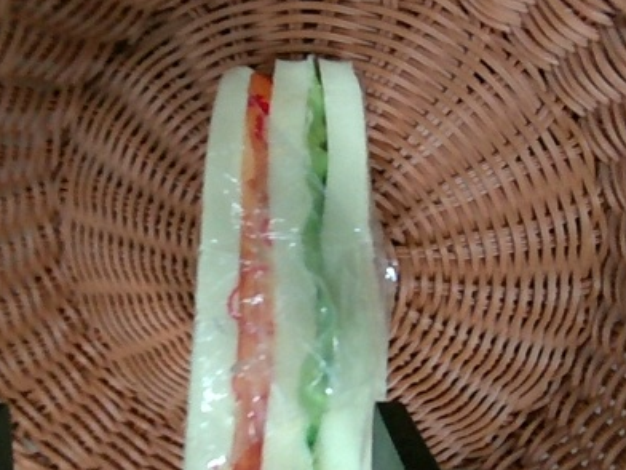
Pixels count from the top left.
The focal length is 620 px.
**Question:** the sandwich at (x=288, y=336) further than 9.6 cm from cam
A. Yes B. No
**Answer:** A.

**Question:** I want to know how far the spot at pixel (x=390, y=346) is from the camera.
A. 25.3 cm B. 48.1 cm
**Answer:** A.

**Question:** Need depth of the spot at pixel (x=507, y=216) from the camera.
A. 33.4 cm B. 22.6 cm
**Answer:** B.

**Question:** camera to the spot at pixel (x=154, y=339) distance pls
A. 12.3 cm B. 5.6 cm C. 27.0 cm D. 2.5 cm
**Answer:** C.

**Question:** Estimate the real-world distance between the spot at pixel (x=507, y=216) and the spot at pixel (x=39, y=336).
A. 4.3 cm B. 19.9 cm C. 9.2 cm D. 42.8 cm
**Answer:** B.

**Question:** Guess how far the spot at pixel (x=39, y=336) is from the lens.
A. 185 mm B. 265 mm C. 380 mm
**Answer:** B.

